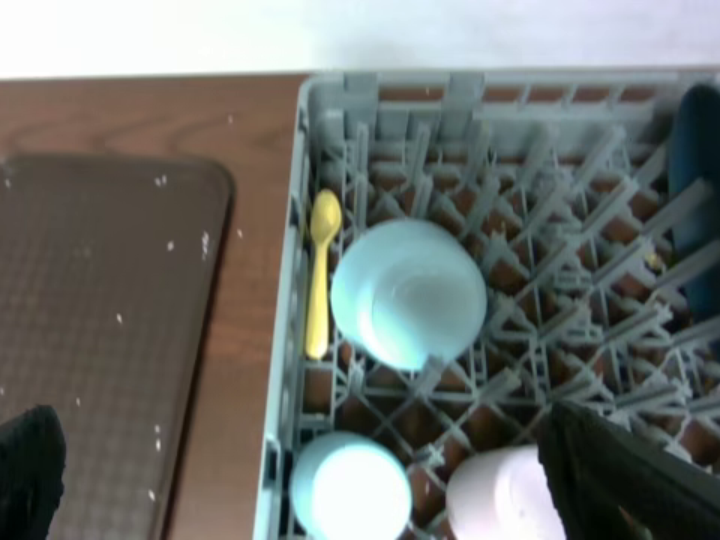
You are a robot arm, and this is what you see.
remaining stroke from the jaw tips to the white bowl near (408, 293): 9.2 inches.
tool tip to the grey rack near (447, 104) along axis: 16.0 inches.
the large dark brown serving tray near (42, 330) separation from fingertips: 17.7 inches.
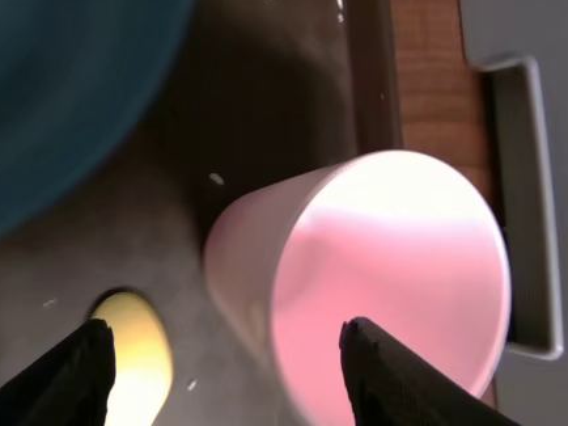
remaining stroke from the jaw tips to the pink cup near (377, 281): 2.0 inches.
